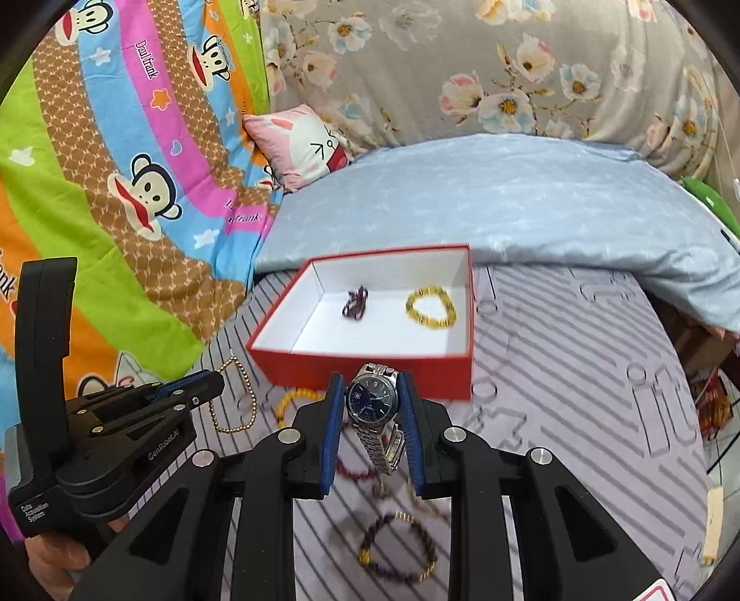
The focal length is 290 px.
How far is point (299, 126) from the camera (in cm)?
85.1
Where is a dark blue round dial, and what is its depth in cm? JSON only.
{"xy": [371, 395], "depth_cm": 11.4}
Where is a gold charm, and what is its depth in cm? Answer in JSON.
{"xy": [438, 324], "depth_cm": 32.9}
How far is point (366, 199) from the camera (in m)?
0.63
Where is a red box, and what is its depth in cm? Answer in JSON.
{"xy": [304, 339], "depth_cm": 37.2}
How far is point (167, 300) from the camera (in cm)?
43.0
